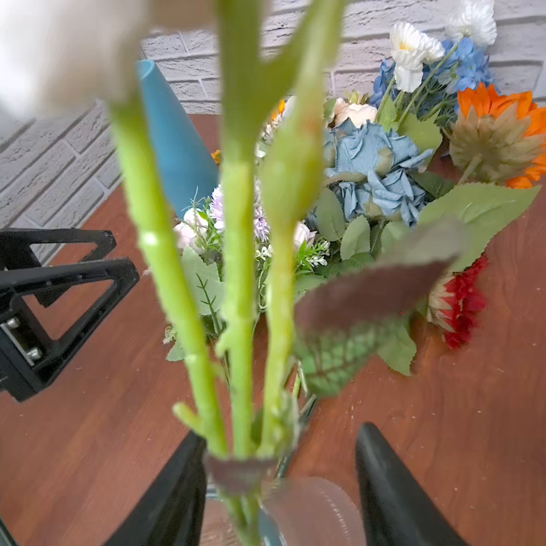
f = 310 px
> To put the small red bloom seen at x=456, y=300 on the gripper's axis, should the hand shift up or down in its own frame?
down
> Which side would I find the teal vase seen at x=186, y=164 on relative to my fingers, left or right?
left
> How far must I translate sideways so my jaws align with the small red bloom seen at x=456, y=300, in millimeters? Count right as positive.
159
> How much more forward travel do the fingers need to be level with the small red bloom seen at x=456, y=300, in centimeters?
18.4
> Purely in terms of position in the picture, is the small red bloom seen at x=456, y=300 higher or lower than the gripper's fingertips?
higher
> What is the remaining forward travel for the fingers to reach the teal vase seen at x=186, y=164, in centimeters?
39.2
